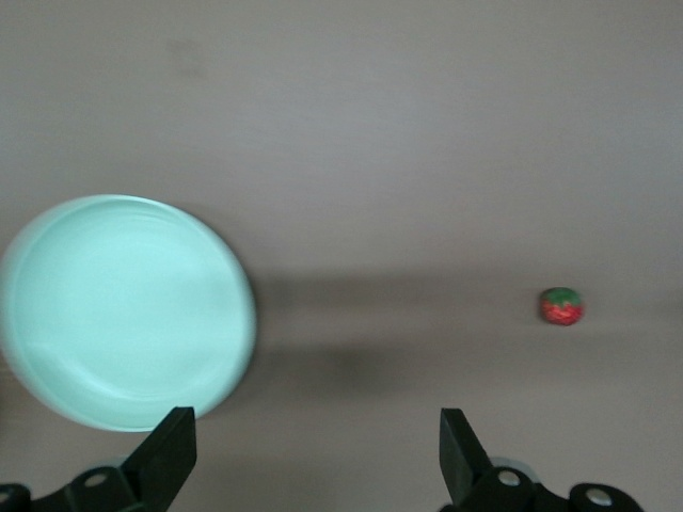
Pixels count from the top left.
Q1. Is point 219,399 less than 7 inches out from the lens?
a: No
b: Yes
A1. a

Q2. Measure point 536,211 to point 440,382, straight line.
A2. 7 inches

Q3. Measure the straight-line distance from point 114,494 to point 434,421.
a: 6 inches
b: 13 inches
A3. b

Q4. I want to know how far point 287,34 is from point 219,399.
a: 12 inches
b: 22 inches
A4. a

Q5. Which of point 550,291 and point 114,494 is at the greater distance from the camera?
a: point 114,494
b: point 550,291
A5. b

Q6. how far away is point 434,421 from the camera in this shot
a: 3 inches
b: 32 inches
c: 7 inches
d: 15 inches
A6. d

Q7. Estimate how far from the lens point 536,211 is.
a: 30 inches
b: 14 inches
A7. b

